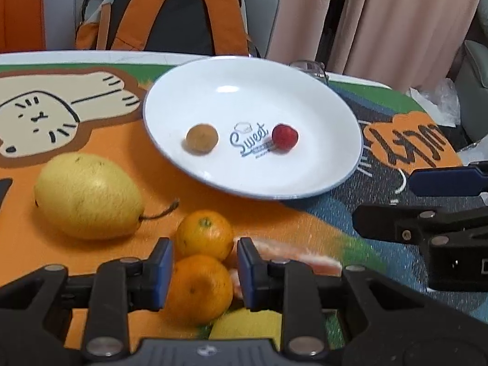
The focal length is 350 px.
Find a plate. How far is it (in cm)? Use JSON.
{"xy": [340, 129], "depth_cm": 32.7}
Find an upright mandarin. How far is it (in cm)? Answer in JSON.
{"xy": [198, 288], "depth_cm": 19.5}
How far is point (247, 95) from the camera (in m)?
0.378
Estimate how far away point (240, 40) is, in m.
0.644
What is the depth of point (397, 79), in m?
1.681
